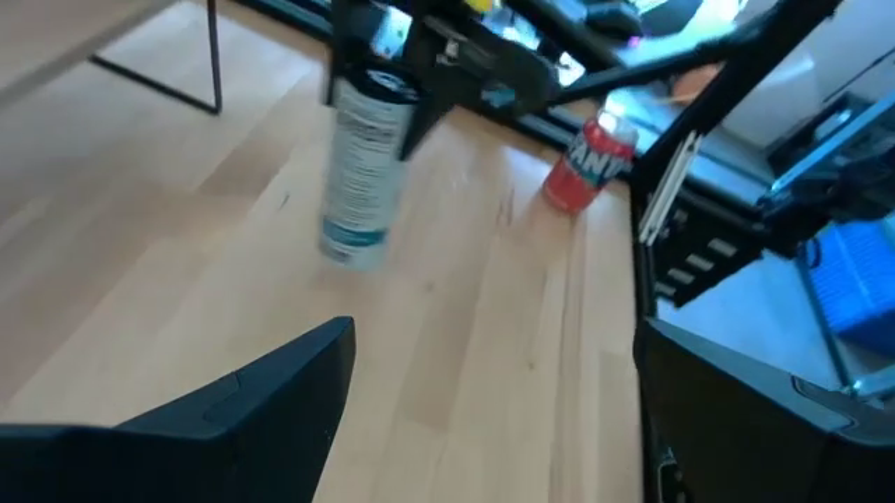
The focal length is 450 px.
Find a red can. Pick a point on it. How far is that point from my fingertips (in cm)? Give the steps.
Where the fingertips would meet: at (493, 335), depth ~ 11.0 cm
Red can: at (597, 155), depth ~ 50.3 cm
Forward = object depth - fingertip depth = 50.3 - 11.0 = 39.3 cm
Right of the fingertips ~ 15.3 cm
Down from the fingertips ~ -13.1 cm
Distance = sqrt(forward**2 + right**2 + down**2) = sqrt(39.3**2 + 15.3**2 + (-13.1)**2) = 44.2 cm
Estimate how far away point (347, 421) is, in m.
0.346
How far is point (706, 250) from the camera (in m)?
0.712
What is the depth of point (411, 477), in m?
0.339
